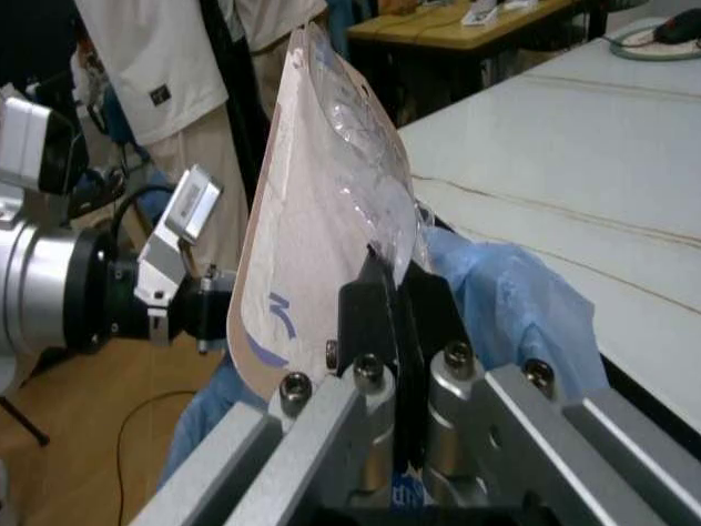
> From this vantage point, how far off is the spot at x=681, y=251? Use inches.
14.3 in.
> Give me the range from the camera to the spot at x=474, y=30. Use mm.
1305 mm.
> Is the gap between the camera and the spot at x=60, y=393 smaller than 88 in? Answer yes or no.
Yes.
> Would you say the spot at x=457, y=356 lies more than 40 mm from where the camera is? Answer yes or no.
Yes.
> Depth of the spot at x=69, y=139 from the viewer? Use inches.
9.9 in.
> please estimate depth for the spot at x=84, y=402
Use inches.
59.6 in.
